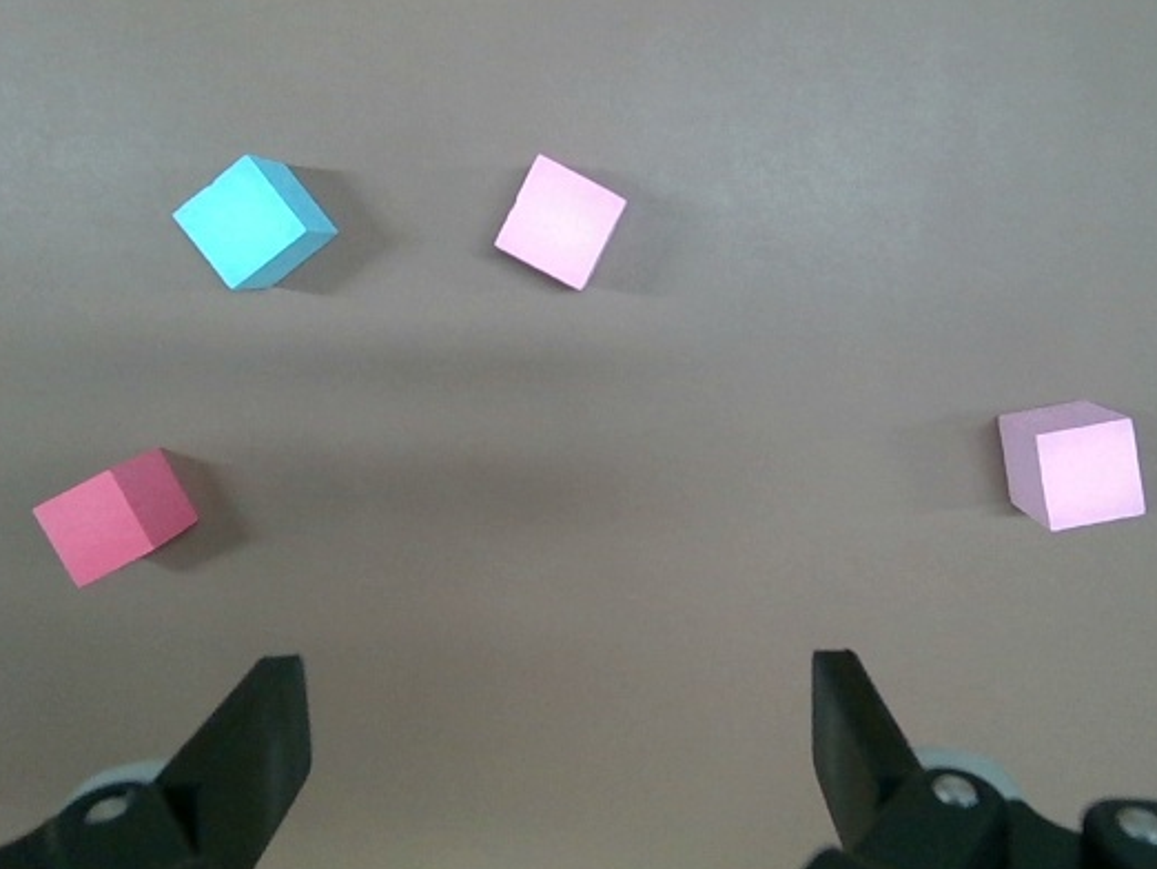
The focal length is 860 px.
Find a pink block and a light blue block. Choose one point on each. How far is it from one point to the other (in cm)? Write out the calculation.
Pink block: at (123, 513), depth ≈ 53.8 cm
Light blue block: at (256, 225), depth ≈ 51.6 cm
Difference across the image ≈ 20.2 cm
Depth difference = 53.8 - 51.6 = 2.2 cm
Straight-line distance = √(difference across the image² + depth difference²) = √(20.2² + 2.2²) = 20.3 cm
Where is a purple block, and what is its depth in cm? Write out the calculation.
Position in the image: (1069, 453)
Edge pixels: (1062, 404), (1081, 524)
Span in pixels = √((1081 - 1062)² + (524 - 404)²) = 121 px
Physical span ≈ 7.9 cm
Depth = focal length · physical span / span in pixels = 860 · 7.9 / 121 = 56.1 cm
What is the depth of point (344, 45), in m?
0.562
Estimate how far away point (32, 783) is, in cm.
63.5
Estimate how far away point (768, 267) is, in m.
0.568
